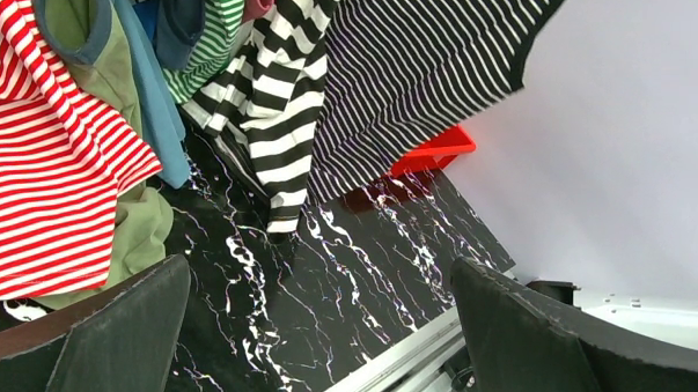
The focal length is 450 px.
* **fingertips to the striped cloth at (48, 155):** 320 mm
